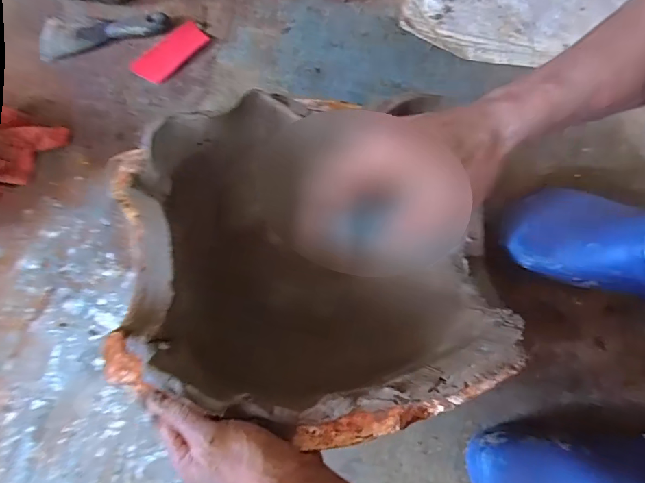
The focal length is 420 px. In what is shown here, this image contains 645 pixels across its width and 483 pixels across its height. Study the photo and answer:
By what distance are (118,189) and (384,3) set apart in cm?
46.7

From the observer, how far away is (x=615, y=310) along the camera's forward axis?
0.473 m

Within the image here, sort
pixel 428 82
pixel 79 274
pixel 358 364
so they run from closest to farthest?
pixel 358 364 < pixel 79 274 < pixel 428 82

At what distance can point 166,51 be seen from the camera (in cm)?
58.1

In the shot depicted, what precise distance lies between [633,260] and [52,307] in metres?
0.639

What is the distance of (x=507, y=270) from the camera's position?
506mm

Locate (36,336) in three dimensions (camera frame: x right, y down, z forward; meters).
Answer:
(-0.334, 0.111, 0.483)

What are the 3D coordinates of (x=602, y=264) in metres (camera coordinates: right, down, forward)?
(0.289, 0.024, 0.435)

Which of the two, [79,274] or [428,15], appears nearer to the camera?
[79,274]

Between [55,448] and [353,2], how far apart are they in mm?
683

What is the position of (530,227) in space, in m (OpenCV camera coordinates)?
(0.228, -0.016, 0.459)

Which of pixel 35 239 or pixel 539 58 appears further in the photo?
pixel 539 58

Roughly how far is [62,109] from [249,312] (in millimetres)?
418

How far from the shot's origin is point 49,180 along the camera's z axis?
53.2cm

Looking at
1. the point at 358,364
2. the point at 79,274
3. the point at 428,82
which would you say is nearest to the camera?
the point at 358,364

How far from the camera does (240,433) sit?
0.296 metres

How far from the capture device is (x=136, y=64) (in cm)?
57.5

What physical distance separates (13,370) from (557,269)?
0.618 metres

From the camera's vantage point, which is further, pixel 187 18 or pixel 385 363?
pixel 187 18

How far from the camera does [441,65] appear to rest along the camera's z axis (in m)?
0.572

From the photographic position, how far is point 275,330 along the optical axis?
0.386 metres

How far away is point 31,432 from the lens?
45.6cm

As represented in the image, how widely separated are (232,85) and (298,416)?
452mm
